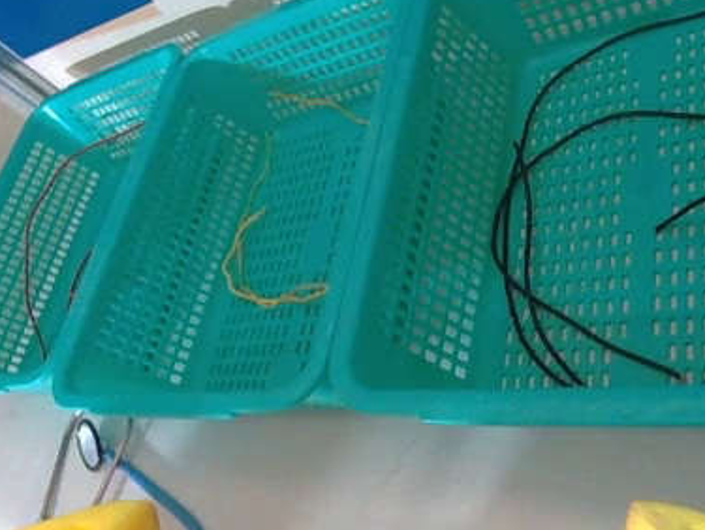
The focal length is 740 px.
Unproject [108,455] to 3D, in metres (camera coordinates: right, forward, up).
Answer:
(-0.207, 0.632, -0.162)

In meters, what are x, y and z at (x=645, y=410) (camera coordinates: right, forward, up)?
(0.115, 0.283, -0.057)

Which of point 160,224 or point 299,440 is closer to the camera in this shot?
point 299,440

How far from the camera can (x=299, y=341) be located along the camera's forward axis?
0.565 metres

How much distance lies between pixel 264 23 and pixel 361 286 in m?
0.316

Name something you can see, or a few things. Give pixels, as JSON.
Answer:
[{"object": "black cables", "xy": [696, 203]}]

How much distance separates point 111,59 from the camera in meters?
0.847

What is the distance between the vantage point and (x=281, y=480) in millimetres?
517

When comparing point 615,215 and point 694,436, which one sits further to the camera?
point 615,215

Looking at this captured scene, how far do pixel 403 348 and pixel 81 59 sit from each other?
0.629 m

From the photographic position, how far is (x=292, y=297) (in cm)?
58.8

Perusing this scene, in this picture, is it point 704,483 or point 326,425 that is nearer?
point 704,483

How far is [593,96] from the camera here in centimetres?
51.1

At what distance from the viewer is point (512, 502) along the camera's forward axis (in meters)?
0.409

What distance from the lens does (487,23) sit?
1.768 ft

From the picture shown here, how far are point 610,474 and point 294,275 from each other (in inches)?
12.00

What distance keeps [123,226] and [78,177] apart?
30.0 cm

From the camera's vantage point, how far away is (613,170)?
1.545 feet
